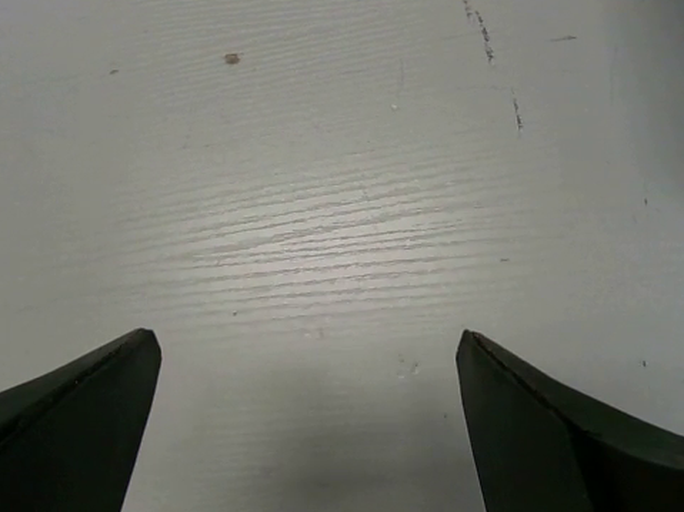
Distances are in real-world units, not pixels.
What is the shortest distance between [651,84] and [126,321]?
0.802 ft

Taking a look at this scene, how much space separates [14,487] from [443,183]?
19.4cm

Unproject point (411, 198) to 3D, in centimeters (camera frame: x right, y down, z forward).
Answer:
(2.9, -2.4, 23.8)

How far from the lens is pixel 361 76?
0.247 metres

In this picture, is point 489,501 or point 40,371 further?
point 40,371

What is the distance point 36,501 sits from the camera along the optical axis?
0.086m

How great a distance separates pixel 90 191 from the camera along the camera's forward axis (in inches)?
9.85

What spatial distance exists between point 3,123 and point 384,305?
0.640 ft

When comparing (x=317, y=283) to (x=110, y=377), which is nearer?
(x=110, y=377)

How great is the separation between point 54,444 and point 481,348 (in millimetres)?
91

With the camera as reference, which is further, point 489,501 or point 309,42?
point 309,42

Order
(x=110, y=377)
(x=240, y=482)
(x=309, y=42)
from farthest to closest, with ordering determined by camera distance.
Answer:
1. (x=309, y=42)
2. (x=240, y=482)
3. (x=110, y=377)

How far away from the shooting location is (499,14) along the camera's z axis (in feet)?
0.806

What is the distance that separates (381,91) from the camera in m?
0.245

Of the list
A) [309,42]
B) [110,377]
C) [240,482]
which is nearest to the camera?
[110,377]

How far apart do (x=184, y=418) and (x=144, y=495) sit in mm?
37

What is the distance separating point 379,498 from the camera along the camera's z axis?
0.733 ft

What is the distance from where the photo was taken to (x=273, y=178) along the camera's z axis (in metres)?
0.244

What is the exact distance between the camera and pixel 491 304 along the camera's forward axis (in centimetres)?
23.0

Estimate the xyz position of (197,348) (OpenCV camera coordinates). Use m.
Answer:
(-0.062, 0.040, 0.237)

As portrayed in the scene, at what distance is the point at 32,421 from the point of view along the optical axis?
0.279 feet

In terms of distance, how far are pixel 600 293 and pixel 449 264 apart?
0.203 ft

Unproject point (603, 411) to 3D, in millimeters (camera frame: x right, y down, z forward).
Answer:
(44, 26, 93)
